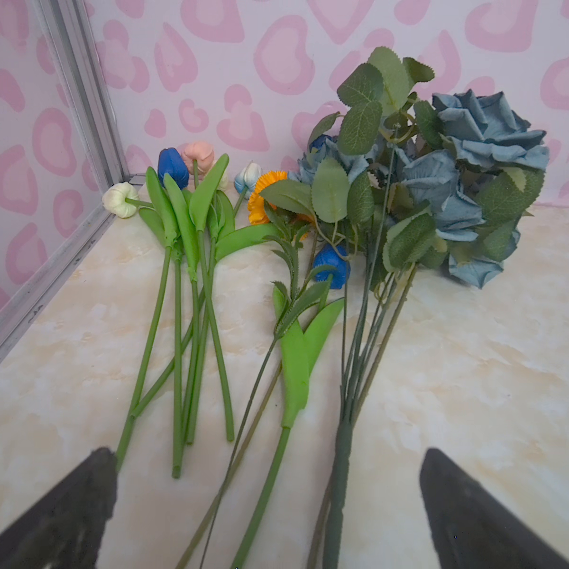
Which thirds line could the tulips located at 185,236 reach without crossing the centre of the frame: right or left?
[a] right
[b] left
b
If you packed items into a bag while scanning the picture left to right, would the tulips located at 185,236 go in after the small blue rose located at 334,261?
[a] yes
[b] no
b
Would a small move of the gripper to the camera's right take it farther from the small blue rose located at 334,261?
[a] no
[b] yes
a
